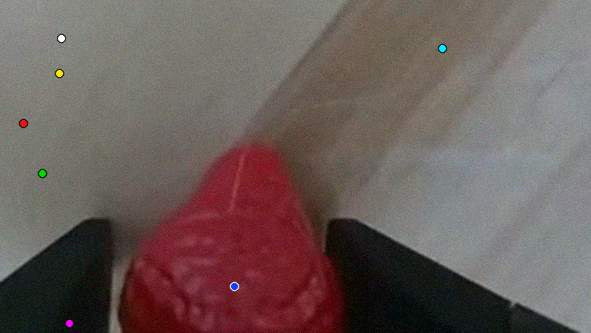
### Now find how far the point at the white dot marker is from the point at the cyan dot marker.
Roughly 5.6 centimetres.

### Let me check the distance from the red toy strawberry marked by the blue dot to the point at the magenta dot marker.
2.3 centimetres

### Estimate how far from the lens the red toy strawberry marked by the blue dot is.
Somewhere near 8.9 centimetres.

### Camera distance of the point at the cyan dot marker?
It's roughly 10.6 centimetres from the lens.

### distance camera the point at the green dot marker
It's about 9.8 centimetres away.

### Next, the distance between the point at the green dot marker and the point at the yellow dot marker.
About 1.6 centimetres, straight-line.

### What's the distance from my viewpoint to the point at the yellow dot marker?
9.3 centimetres or so.

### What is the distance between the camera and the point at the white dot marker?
Roughly 9.1 centimetres.

